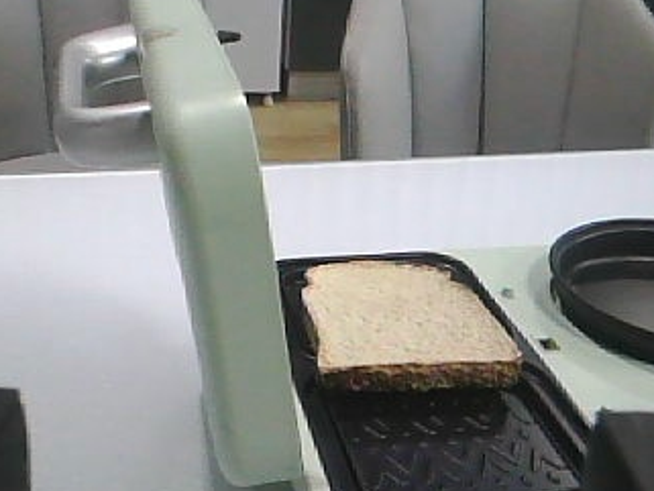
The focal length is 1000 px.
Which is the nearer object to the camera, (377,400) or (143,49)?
(143,49)

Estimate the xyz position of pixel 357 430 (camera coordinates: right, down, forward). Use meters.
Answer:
(0.015, 0.089, 0.482)

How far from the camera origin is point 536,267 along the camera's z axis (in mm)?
642

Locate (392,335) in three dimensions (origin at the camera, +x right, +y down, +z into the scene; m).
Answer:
(0.035, 0.047, 0.530)

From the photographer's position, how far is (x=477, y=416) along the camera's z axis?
0.493 meters

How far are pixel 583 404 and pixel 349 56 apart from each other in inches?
34.95

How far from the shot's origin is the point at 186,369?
2.044 feet

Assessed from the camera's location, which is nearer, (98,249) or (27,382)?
(27,382)

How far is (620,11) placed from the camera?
1392mm

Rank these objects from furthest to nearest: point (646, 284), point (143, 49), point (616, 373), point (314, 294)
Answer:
1. point (646, 284)
2. point (314, 294)
3. point (616, 373)
4. point (143, 49)

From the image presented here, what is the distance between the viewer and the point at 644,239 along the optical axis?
666 millimetres

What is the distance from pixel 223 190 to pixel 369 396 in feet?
0.677

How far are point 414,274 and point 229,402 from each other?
0.837 ft

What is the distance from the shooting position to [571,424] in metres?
0.487

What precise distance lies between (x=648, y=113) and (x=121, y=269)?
904mm

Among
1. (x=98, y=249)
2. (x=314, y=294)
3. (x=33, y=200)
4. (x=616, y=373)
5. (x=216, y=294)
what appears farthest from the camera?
(x=33, y=200)

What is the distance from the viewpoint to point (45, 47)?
66.26 inches

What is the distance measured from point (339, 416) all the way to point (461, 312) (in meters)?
0.108

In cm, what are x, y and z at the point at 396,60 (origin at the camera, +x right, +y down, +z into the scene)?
(9.5, -25.5, 137.3)

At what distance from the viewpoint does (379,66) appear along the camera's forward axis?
134.6 cm

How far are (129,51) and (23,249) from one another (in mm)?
339

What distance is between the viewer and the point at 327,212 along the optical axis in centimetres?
85.0

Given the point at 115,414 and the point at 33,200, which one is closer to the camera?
the point at 115,414
